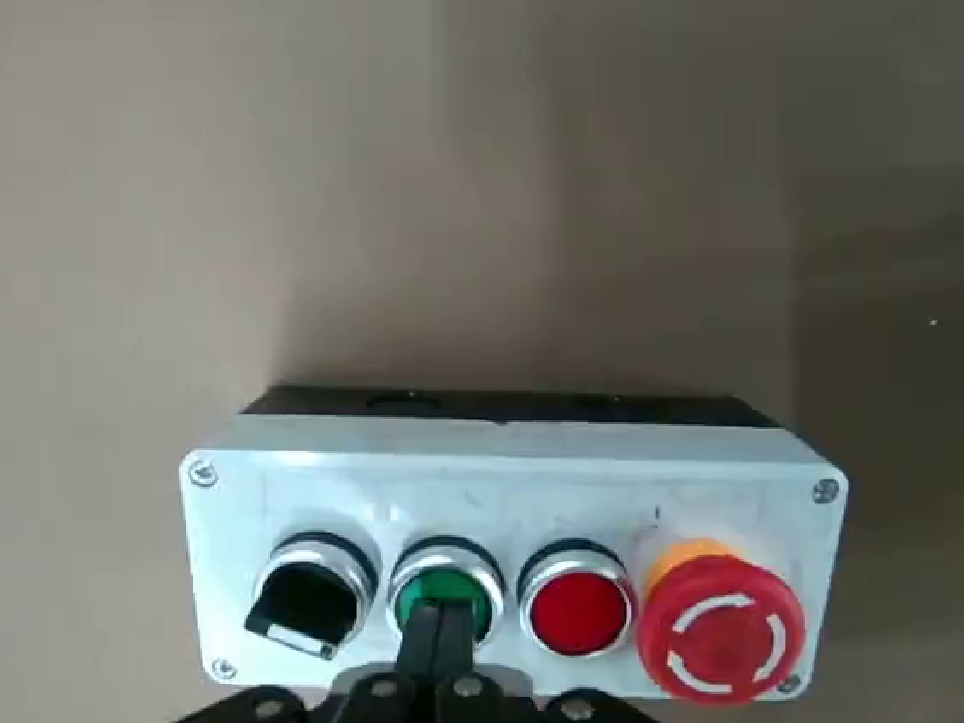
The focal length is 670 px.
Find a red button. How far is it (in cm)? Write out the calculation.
Position in the image: (723, 623)
Opposite edges: (640, 629), (804, 629)
Apparent size = 804 - 640 = 164 px
Real size ≈ 3.8 cm
Depth = focal length * real size / apparent size = 670 * 3.8 / 164 = 15.5 cm
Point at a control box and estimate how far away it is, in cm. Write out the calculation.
Position in the image: (636, 546)
Opposite edges: (188, 537), (834, 553)
Apparent size = sqrt((834 - 188)^2 + (553 - 537)^2) = 646 px
Real size ≈ 16.7 cm
Depth = focal length * real size / apparent size = 670 * 16.7 / 646 = 17.3 cm
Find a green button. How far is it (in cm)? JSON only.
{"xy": [441, 585], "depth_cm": 16.2}
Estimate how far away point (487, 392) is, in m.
0.23
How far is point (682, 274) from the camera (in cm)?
21.6
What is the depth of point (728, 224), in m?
0.21
